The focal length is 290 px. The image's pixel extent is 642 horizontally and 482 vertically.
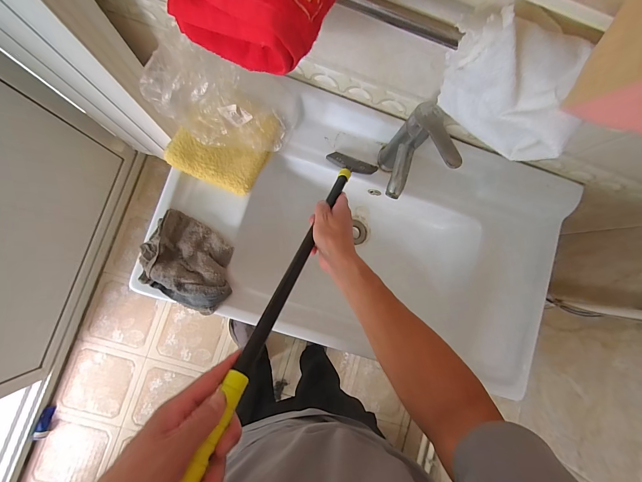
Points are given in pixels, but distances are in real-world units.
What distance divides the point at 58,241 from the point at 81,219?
0.363 ft

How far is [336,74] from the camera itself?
1.683 ft

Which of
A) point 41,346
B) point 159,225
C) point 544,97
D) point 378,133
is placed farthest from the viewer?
point 41,346

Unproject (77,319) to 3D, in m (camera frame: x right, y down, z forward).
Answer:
(-1.028, 0.333, 1.237)

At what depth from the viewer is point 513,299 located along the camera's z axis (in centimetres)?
62.2

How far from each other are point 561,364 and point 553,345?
0.049 metres

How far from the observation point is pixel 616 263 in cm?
72.9

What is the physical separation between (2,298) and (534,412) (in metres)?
1.716

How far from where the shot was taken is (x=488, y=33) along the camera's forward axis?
0.882 ft

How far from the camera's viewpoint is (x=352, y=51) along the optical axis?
17.59 inches

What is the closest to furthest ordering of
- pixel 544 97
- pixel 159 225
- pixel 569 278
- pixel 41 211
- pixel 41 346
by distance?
pixel 544 97 < pixel 159 225 < pixel 569 278 < pixel 41 211 < pixel 41 346

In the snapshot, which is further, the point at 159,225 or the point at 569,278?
the point at 569,278

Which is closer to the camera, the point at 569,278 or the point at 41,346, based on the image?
the point at 569,278

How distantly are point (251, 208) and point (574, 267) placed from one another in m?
0.908

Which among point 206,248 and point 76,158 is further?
point 76,158

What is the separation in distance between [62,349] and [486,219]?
161.0 cm

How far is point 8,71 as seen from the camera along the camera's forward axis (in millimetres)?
709

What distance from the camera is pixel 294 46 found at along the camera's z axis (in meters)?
0.265

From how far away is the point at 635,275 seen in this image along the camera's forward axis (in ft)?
2.248

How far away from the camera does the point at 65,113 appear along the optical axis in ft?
2.915

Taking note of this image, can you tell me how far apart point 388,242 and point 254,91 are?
1.446ft

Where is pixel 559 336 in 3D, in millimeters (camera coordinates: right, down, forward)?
(643, 258, 791)

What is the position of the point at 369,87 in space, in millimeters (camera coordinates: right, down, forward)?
(86, -271, 518)
